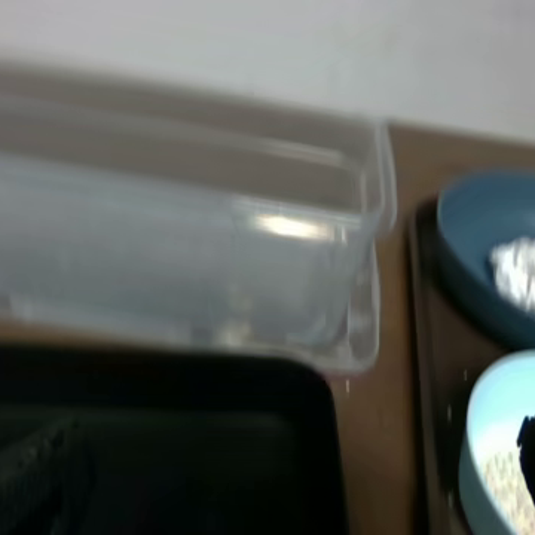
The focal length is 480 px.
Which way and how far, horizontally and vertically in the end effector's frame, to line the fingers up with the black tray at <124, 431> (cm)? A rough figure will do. Move the gripper 9 cm to the left and 10 cm down.
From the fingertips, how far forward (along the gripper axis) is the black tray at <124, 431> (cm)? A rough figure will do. I'd say 10 cm.
